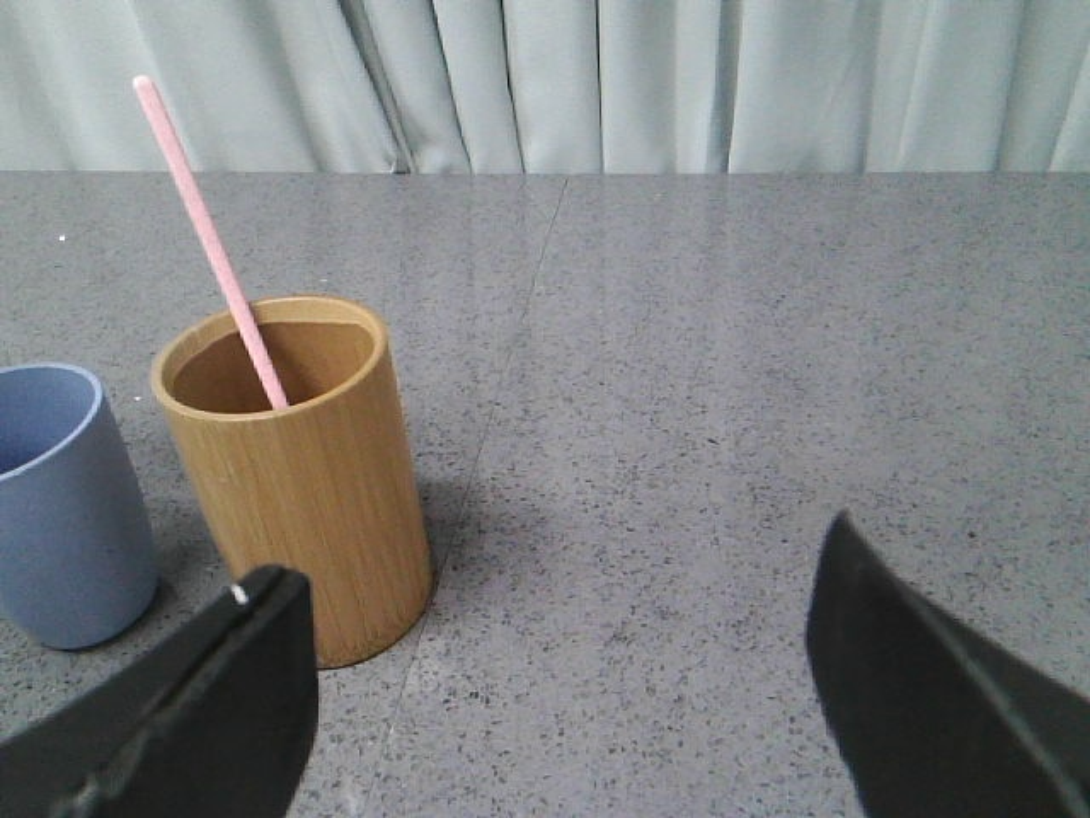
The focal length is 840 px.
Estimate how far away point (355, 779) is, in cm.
30.7
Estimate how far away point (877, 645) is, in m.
0.094
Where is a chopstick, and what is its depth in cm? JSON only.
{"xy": [208, 239], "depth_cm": 31.4}
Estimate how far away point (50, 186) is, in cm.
79.9
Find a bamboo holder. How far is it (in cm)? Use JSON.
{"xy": [298, 495], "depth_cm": 29.2}
